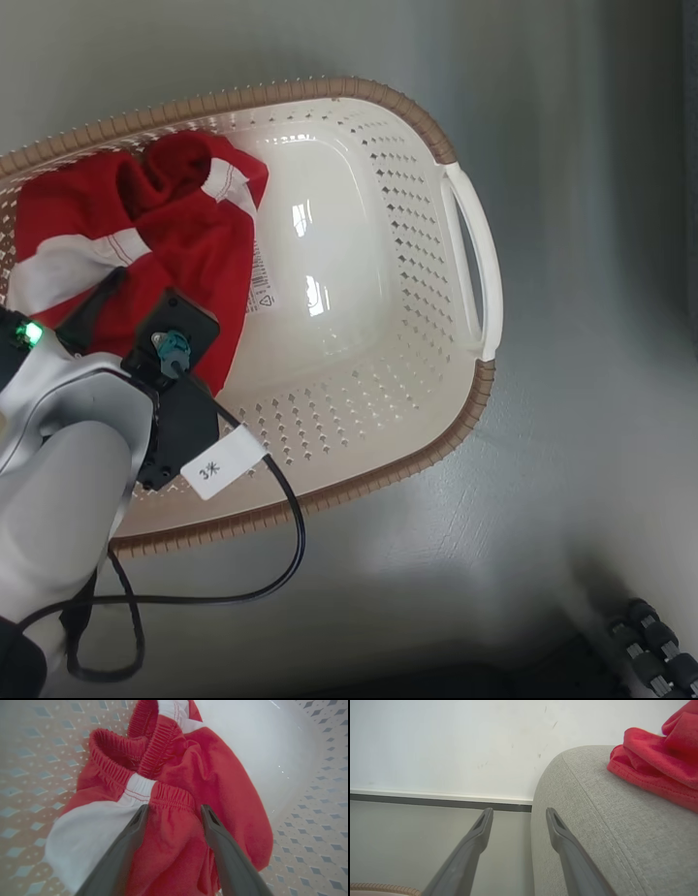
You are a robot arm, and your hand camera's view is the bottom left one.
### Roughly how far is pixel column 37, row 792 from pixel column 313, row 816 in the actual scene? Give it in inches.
~9.5 in.

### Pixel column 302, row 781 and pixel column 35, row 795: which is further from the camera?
Pixel column 302, row 781.

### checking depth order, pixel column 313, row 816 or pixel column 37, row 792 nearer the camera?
Pixel column 37, row 792.

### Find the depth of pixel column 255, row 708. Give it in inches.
~6.4 in.

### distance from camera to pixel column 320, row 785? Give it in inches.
~5.1 in.

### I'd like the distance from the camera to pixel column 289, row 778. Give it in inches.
~6.3 in.

